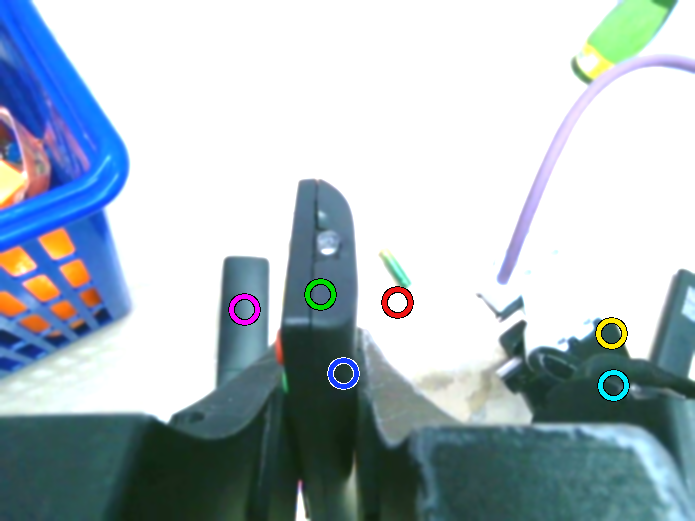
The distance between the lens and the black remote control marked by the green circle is 8 cm.
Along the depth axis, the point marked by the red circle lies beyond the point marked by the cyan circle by 22 cm.
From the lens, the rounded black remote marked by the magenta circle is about 33 cm away.
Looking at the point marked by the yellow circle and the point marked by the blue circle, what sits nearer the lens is the point marked by the blue circle.
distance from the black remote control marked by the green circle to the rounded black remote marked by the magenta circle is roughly 27 cm
